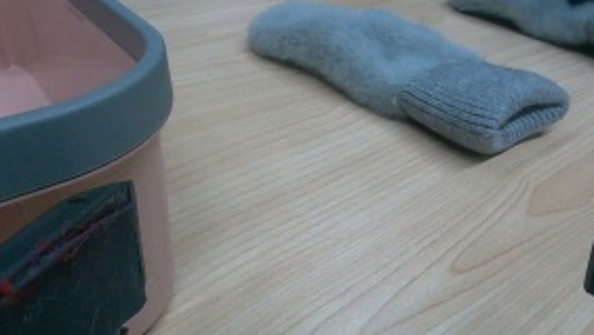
[request] Check the length of the grey mitten @ (409, 74).
[reply] Roughly 20.6 cm at its longest.
